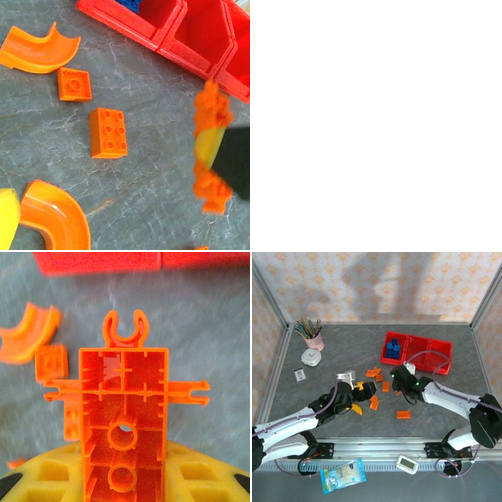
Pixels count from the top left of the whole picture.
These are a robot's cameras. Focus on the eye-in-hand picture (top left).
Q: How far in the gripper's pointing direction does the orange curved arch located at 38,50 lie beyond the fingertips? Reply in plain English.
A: I'd say 0.172 meters.
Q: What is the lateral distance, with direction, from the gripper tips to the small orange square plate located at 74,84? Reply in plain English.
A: Estimate: 0.071 meters to the left.
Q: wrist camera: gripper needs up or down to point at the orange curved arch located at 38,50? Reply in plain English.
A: That's a move up.
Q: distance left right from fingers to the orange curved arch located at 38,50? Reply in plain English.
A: Estimate: 0.100 meters to the left.
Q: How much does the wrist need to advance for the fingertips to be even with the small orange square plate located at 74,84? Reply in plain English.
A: Around 0.176 meters forward.
